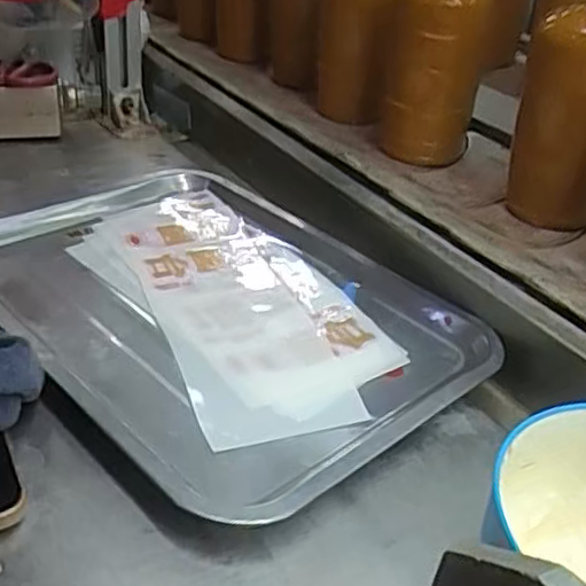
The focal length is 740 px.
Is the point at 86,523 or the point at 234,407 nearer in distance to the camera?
the point at 86,523

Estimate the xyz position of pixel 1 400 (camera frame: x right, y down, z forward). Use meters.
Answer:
(-0.149, 0.055, 0.377)

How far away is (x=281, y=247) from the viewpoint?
600 millimetres

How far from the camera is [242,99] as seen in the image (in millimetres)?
821

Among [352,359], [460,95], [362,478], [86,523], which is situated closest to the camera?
[86,523]

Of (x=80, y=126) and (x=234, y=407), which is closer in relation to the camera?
(x=234, y=407)

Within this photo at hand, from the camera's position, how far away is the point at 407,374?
488mm

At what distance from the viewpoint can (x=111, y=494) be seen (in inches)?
14.91

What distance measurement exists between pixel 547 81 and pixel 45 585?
505 millimetres

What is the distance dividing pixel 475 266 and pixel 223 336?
0.189 meters

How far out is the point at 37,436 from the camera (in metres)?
0.400

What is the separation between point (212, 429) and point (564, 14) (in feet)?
1.373

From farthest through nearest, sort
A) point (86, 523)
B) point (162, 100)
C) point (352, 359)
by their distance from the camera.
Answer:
point (162, 100) > point (352, 359) > point (86, 523)

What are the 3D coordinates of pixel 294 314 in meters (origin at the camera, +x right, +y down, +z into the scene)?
(0.001, 0.015, 0.531)

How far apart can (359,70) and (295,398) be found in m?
0.465

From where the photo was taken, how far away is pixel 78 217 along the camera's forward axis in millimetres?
602

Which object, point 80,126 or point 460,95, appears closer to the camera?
point 460,95

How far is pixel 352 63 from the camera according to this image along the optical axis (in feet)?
2.653

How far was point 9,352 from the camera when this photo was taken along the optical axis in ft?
1.263

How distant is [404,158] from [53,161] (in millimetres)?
348

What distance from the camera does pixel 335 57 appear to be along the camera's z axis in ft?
2.783

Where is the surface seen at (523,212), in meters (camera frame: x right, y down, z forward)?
(0.200, -0.070, 0.652)

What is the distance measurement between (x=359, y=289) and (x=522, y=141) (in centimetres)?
20.2
